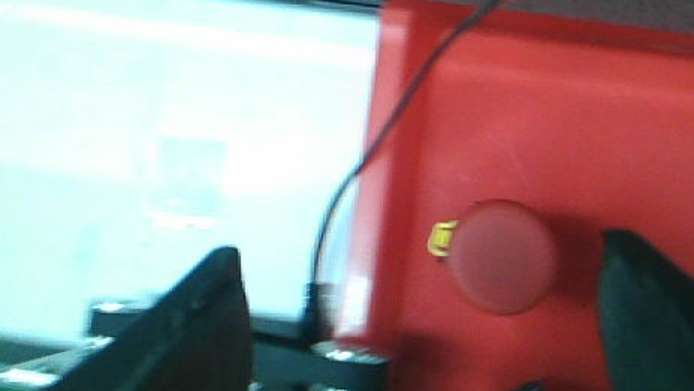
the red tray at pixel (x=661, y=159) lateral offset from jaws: 10 cm to the right
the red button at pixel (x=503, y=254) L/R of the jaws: Right
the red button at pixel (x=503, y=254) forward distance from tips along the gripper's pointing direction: 11 cm
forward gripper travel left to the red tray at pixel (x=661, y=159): 19 cm
